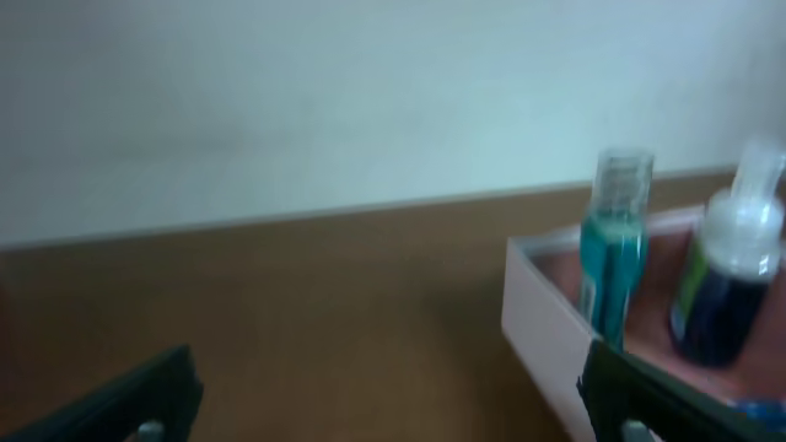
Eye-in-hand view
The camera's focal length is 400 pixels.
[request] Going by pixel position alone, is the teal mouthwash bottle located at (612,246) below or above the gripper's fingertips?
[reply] The teal mouthwash bottle located at (612,246) appears above the gripper's fingertips in the camera image.
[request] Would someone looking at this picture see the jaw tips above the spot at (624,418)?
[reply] Yes.
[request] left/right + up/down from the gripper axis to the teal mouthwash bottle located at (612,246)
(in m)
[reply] It's 0.14 m right and 0.05 m down in the gripper's frame.
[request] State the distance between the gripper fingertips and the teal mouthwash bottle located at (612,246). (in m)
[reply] Around 0.21 m, I'd say.
